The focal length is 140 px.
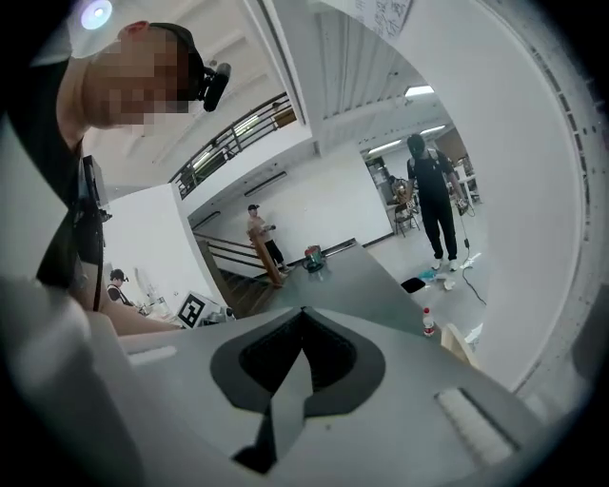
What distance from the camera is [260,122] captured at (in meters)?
2.44

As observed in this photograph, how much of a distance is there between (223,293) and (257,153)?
96.93 inches

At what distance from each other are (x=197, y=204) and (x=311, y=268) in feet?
9.76

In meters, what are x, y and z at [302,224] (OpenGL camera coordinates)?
(-0.058, 0.359, -3.651)

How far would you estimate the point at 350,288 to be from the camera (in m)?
1.69

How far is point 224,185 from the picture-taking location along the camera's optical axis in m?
2.64

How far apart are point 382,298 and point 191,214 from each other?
4.04 metres

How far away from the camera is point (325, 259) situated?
10.878 ft

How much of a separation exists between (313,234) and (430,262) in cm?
258.7

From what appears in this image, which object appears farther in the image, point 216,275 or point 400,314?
point 216,275

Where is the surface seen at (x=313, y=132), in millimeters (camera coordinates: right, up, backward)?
(158, 1844, -2160)

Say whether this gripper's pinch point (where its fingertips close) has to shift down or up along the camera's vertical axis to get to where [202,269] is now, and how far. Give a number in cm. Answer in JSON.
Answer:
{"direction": "down", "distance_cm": 27.6}

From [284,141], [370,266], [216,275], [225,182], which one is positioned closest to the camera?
[216,275]

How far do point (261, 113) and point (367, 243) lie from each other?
12.869 ft

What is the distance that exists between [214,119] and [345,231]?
5.77 metres

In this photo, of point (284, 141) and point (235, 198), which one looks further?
point (235, 198)

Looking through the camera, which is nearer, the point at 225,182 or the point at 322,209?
the point at 225,182

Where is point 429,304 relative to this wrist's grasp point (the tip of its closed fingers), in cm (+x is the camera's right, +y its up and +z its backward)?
(123.9, -59.7, -97.0)

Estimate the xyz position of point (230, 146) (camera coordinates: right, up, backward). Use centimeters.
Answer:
(-163.5, 204.7, -267.4)

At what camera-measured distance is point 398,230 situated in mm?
3277

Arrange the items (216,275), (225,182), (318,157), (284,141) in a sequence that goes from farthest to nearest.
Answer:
(318,157)
(225,182)
(284,141)
(216,275)

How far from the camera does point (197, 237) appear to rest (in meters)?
3.44

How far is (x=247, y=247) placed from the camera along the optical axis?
330.9cm

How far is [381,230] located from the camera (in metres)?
3.44

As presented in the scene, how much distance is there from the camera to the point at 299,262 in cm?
384.2

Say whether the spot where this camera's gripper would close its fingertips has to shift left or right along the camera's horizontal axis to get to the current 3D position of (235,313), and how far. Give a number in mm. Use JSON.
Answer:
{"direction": "left", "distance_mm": 830}

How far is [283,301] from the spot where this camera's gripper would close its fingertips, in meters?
2.29
